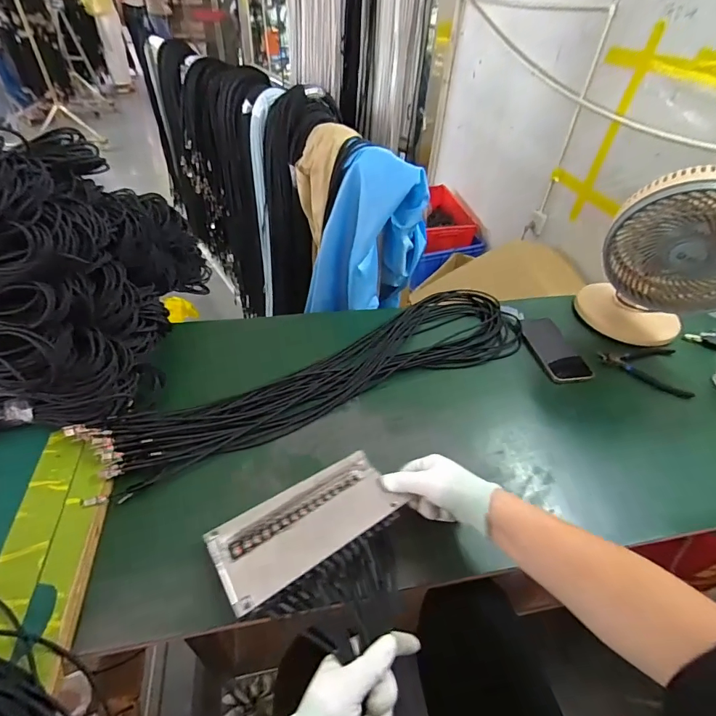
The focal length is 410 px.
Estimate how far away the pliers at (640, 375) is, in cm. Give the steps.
Edge pixels: (599, 352), (693, 397)
Actual span across the line of sight ≈ 18.0 cm
Span in the image = √((693 − 599)² + (397 − 352)²) = 104 px
Distance = focal length × actual span / span in the image = 410 × 18.0 / 104 = 71.0 cm
